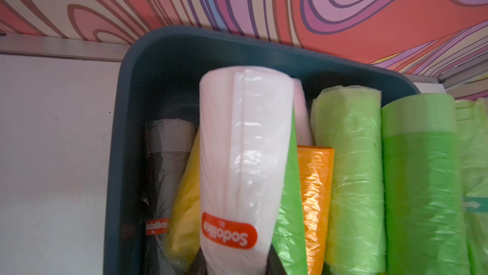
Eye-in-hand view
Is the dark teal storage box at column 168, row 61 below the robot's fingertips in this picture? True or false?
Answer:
False.
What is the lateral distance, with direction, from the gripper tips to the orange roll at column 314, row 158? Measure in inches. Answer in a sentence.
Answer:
The left/right displacement of the orange roll at column 314, row 158 relative to the tool tip is 2.5 inches to the right.
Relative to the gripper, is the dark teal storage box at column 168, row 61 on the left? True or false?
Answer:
true
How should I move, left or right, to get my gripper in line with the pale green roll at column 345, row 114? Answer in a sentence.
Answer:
Relative to my fingers, the pale green roll at column 345, row 114 is on my right.
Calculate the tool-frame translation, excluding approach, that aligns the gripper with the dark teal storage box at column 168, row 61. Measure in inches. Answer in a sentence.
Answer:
In gripper coordinates, pointing the fingers straight at the dark teal storage box at column 168, row 61 calls for a shift of 2.1 inches to the left and 3.3 inches up.
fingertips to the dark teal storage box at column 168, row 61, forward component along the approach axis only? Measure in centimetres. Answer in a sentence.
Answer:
In the gripper's forward direction, the gap from the tips to the dark teal storage box at column 168, row 61 measures 11.2 centimetres.
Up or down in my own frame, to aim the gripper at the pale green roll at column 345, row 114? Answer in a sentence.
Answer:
To aim directly at the pale green roll at column 345, row 114, the end effector must shift, in its own frame, up.
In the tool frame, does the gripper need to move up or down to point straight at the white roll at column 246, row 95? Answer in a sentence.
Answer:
To aim directly at the white roll at column 246, row 95, the end effector must shift, in its own frame, up.
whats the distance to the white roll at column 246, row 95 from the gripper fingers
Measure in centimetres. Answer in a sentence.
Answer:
Distance from the claw tips to the white roll at column 246, row 95 is estimated at 7.6 centimetres.
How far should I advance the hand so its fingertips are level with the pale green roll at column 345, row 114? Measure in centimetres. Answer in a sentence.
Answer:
The forward offset of the pale green roll at column 345, row 114 from the gripper's fingertips along the approach axis is 9.5 centimetres.
